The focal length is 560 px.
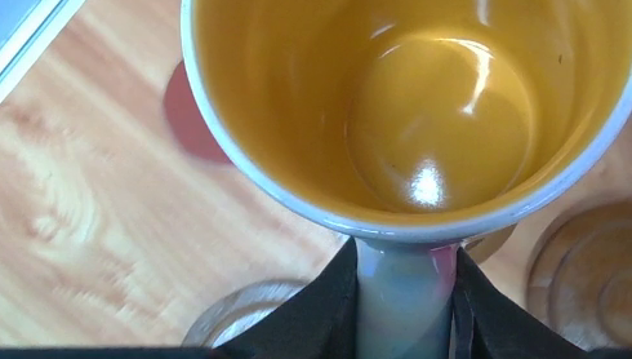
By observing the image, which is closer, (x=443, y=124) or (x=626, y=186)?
(x=443, y=124)

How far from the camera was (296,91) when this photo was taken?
137 mm

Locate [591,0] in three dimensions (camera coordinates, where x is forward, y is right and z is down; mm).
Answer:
(105, 55, -36)

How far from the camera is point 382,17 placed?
147 mm

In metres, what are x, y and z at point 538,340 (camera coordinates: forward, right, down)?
(0.079, 0.033, 0.024)

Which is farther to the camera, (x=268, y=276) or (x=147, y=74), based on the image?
(x=147, y=74)

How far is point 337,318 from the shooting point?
3.61 inches

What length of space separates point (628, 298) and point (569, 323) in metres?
0.033

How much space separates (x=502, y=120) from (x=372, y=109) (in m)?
0.036

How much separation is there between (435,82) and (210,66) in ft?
0.214

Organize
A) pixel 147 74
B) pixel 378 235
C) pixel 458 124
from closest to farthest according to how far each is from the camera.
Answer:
pixel 378 235
pixel 458 124
pixel 147 74

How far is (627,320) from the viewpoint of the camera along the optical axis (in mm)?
256

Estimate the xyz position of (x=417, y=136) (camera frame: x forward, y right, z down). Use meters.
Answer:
(0.148, 0.027, -0.012)

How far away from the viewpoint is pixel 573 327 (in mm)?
259

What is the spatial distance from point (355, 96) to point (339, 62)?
11 millimetres

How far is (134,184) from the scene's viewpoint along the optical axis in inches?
12.85

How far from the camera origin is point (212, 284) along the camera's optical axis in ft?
1.020

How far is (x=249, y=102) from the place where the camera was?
4.66 inches

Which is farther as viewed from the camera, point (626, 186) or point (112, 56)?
point (112, 56)

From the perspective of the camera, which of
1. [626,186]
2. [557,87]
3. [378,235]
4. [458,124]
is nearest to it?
[378,235]

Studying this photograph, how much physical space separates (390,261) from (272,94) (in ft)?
0.151

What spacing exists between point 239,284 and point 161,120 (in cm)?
10.0

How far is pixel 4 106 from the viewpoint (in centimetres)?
34.7
